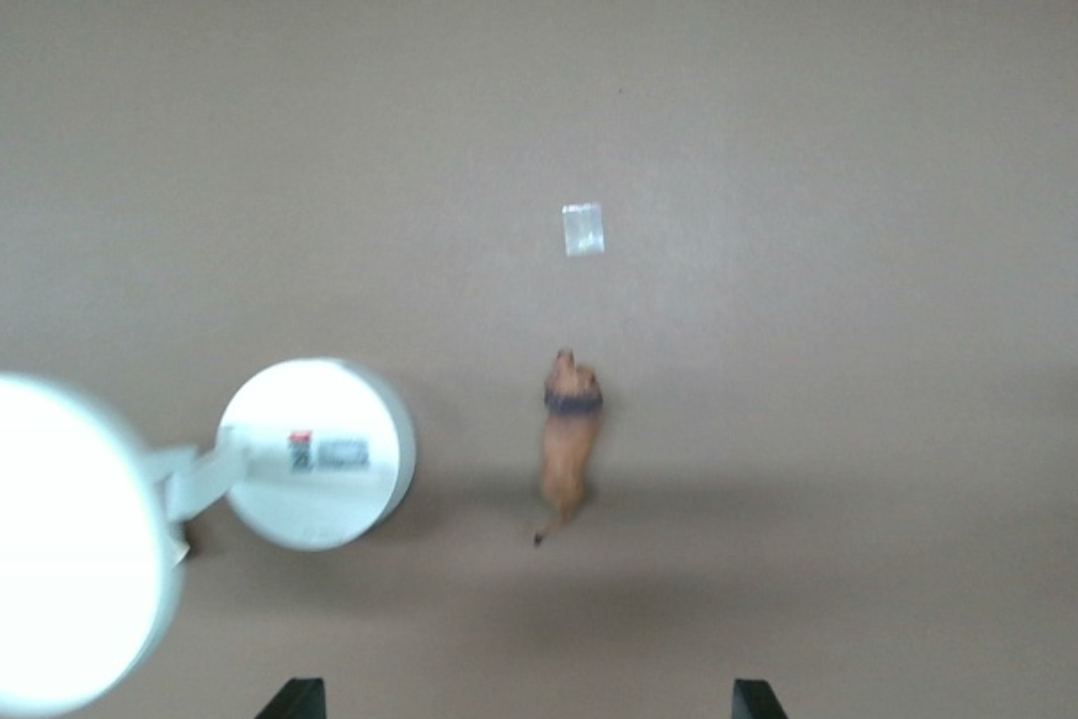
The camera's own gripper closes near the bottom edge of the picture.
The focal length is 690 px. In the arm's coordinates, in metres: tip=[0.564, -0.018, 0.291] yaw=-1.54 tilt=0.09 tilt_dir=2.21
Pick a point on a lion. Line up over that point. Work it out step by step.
Lion: pixel (570, 447)
Where the gripper would land: (593, 467)
Error right in the image ≈ -0.011 m
Error up in the image ≈ 0.020 m
Image right, in the arm's axes = (cos(yaw), sin(yaw)) = (cos(-1.54), sin(-1.54)) = (0.031, -1.000)
Image up, in the arm's axes = (-sin(yaw), cos(yaw)) = (1.000, 0.031)
Move = error right × image right + error up × image up = -0.011 × (0.031, -1.000) + 0.020 × (1.000, 0.031) = (0.020, 0.012) m
Goal = tip + move = (0.564, -0.018) + (0.020, 0.012) = (0.584, -0.006) m
Length of the move = √(0.020² + 0.012²) = 0.023 m
Lined up already (within 0.02 m)? 0.023 ≥ 0.02, so no
